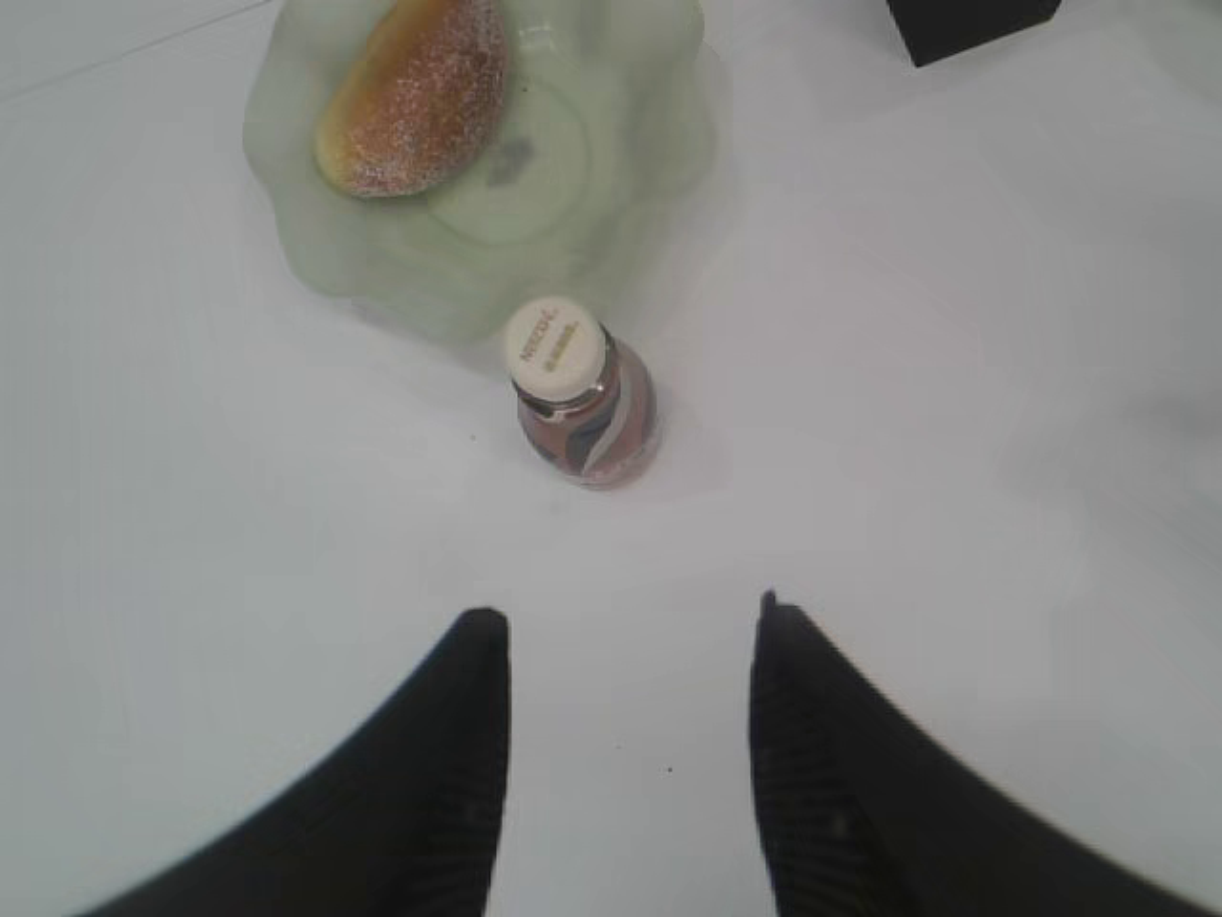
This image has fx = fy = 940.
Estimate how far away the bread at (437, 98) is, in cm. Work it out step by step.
True size: about 7.8 cm
Opposite edges: (335, 98), (503, 98)
Size in the image = 503 - 335 = 168 px
Depth = focal length * true size / size in the image = 940 * 7.8 / 168 = 43.6 cm
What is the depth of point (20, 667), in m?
0.46
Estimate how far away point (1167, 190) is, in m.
0.45
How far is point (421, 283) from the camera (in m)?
0.46
